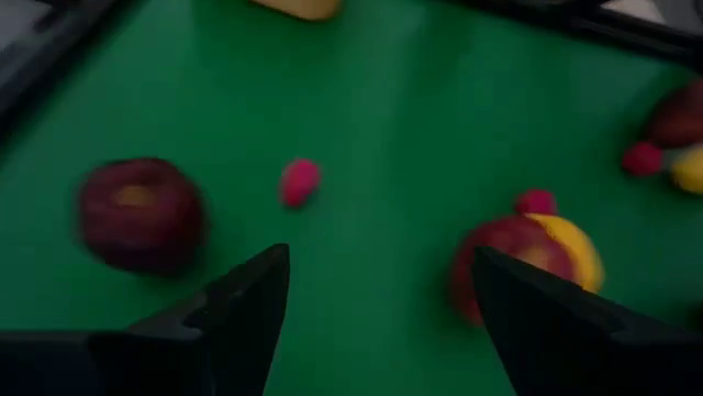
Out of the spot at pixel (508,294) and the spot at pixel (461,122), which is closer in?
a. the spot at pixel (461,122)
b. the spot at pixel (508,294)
b
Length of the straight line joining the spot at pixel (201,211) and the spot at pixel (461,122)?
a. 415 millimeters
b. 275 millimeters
b
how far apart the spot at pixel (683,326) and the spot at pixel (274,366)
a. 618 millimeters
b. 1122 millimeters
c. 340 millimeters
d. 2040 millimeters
c
